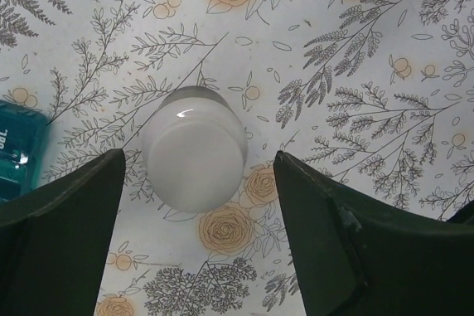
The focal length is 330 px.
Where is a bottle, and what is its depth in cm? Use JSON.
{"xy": [195, 141], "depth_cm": 12.7}
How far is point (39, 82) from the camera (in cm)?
20.6
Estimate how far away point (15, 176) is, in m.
0.203
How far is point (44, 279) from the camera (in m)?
0.075
